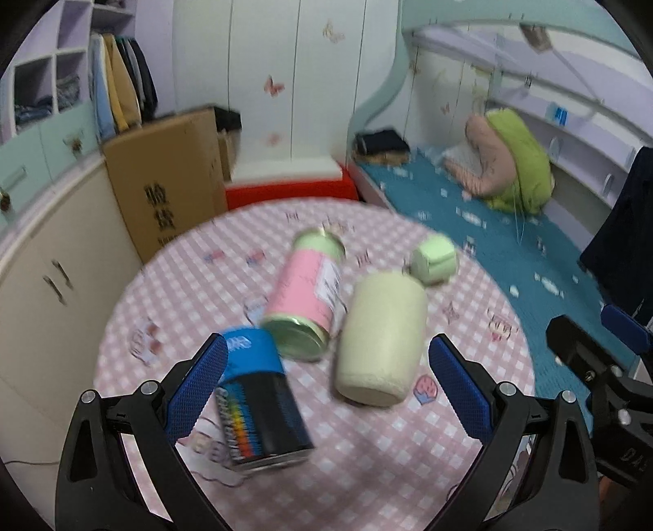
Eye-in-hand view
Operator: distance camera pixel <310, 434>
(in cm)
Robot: about 18.9 cm
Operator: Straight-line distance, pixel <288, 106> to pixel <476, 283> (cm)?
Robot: about 151.6 cm
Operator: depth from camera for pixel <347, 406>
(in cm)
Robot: about 21.1 cm
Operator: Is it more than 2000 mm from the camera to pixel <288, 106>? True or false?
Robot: false
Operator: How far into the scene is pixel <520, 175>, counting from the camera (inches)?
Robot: about 40.1 in
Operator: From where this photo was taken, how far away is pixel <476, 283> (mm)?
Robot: about 336 mm
